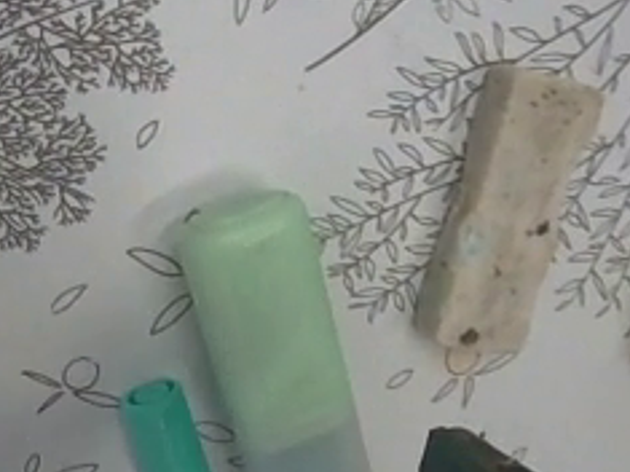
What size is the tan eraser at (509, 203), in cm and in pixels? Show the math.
True span ≈ 5.2 cm
Edge pixels: (468, 344), (548, 74)
Apparent span = √((548 - 468)² + (344 - 74)²) = 282 px
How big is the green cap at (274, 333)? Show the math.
True span ≈ 4.6 cm
Edge pixels: (232, 200), (307, 438)
Apparent span = √((307 - 232)² + (438 - 200)²) = 250 px
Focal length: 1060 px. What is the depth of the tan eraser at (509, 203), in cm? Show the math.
Distance = focal length · true span / apparent span = 1060 · 5.2 / 282 = 19.5 cm
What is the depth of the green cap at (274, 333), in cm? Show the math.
Distance = focal length · true span / apparent span = 1060 · 4.6 / 250 = 19.5 cm
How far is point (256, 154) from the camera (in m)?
0.194
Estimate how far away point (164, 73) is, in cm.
18.5
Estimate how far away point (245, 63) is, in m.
0.188
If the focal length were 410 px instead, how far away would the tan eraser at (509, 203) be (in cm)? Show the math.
Distance = focal length · true span / apparent span = 410 · 5.2 / 282 = 7.6 cm
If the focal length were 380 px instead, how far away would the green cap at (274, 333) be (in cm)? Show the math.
Distance = focal length · true span / apparent span = 380 · 4.6 / 250 = 7.0 cm
